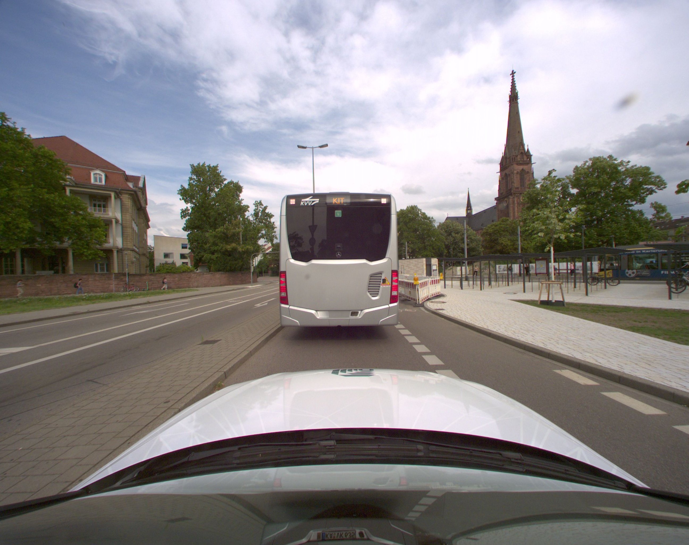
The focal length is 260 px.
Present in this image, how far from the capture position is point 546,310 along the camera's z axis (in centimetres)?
940

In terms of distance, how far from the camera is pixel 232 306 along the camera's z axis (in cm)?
1335

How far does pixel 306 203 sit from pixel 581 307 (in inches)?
495

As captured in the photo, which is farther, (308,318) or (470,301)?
(470,301)

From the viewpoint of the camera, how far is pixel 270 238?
157ft

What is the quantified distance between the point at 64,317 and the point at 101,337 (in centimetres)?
888

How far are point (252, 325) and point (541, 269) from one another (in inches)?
1518

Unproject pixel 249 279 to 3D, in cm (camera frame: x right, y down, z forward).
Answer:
(-1939, 170, 4998)

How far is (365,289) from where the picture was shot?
17.4 ft

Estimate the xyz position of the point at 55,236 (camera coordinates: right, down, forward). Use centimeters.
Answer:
(-3598, -417, 3153)

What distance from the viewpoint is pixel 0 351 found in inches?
253

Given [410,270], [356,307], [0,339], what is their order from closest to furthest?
[356,307], [0,339], [410,270]

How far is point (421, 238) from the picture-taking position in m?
75.3

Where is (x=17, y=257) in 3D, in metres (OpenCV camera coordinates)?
(-41.66, -1.68, 32.35)

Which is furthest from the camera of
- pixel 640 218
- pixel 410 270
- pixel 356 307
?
pixel 640 218

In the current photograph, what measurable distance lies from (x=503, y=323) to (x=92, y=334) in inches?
471

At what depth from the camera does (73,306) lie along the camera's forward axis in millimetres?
16113

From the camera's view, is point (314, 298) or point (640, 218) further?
point (640, 218)

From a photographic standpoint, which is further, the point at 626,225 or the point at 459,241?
the point at 459,241

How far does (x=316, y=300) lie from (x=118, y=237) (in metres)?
49.8

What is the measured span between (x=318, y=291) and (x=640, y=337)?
6.81 metres

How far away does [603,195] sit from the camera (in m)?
46.8

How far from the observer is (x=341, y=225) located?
5288 mm
